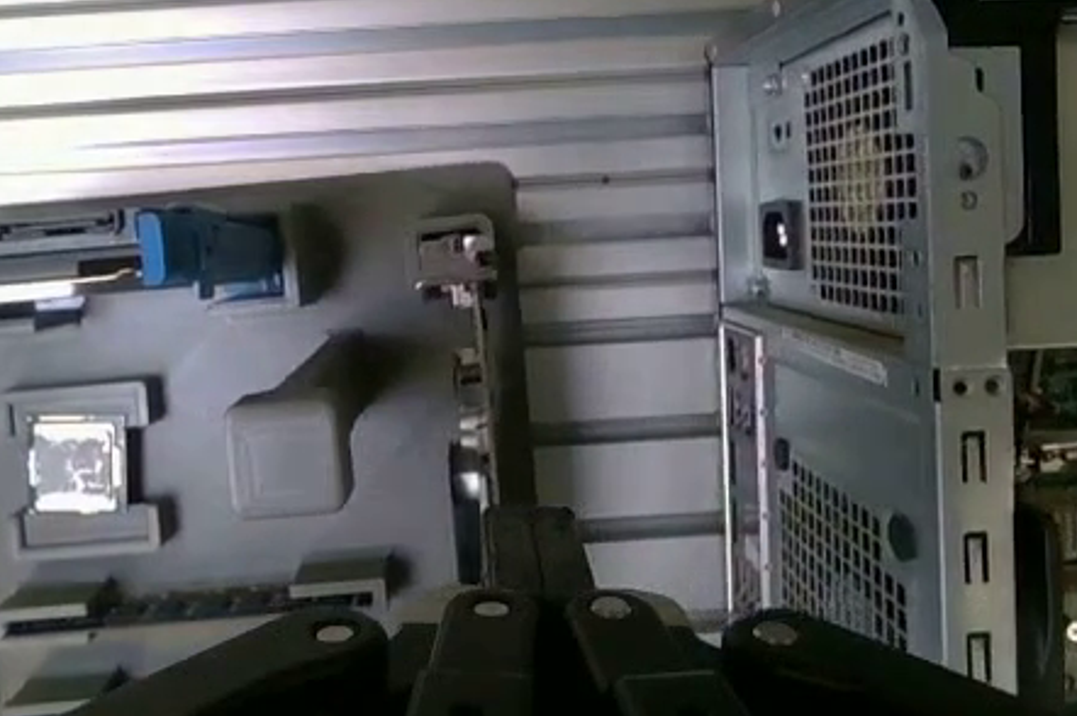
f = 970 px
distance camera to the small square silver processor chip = 14.1 in
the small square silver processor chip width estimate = 1.4 in
